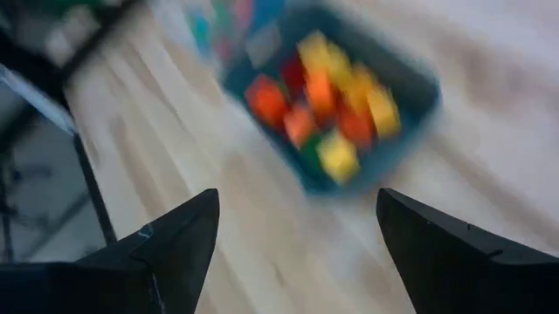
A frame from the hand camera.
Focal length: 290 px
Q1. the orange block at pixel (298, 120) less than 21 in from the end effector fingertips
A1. yes

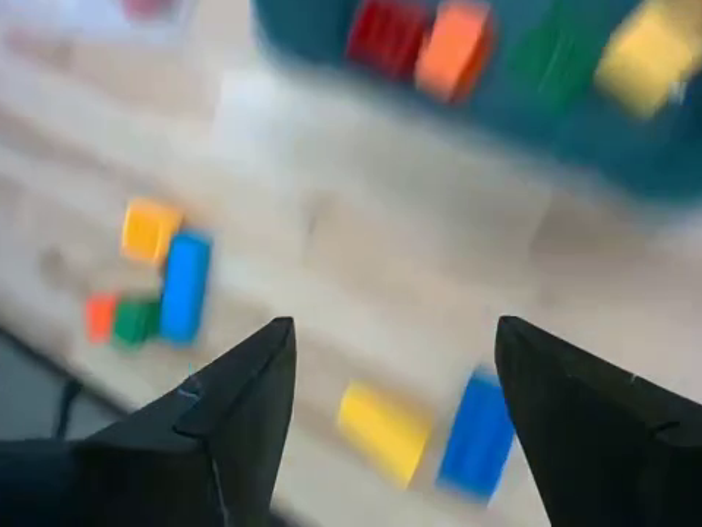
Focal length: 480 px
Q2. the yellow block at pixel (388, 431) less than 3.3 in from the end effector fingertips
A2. no

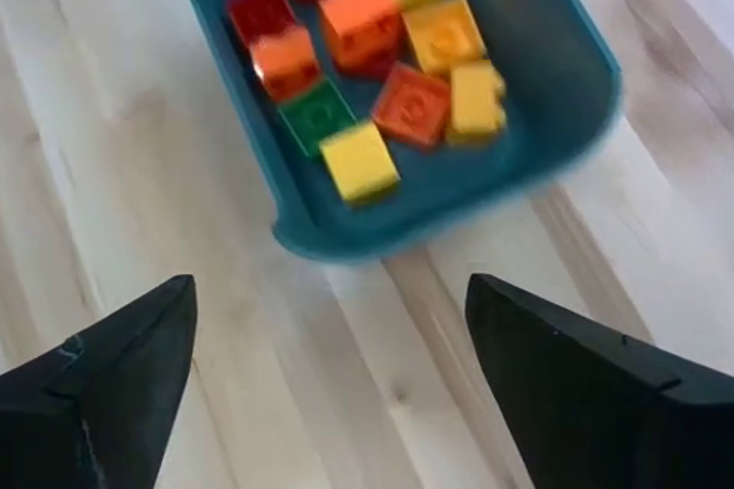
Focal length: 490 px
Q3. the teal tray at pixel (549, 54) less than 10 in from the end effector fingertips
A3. yes

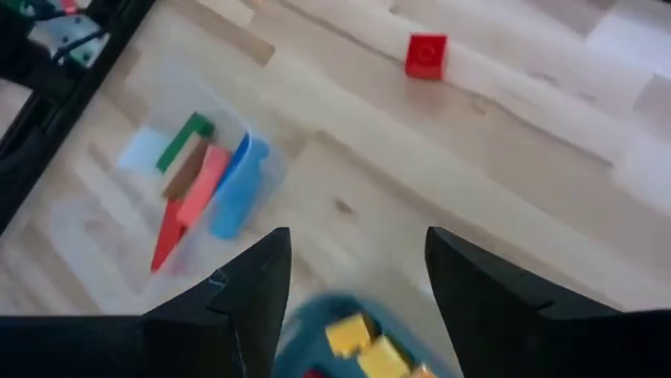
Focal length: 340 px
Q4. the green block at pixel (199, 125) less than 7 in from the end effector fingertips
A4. no

